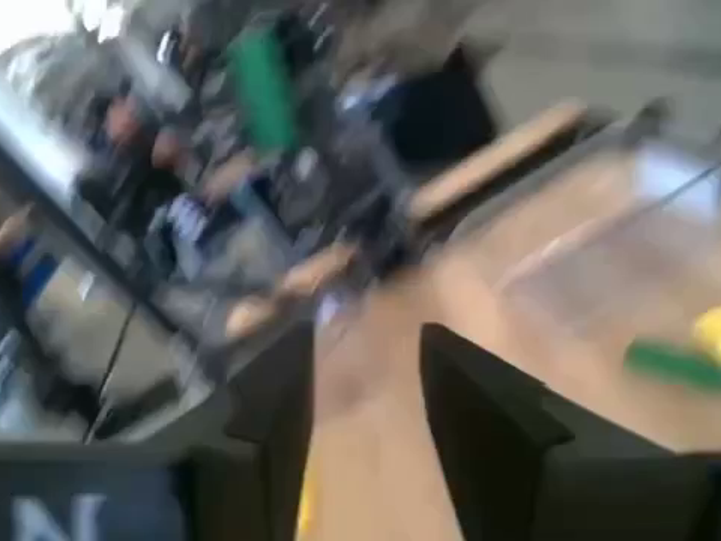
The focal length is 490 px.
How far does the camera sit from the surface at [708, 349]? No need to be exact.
44 centimetres
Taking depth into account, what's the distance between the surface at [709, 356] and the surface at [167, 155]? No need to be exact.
196 centimetres
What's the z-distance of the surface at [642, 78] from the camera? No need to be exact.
229 centimetres
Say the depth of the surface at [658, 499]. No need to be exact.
4 centimetres
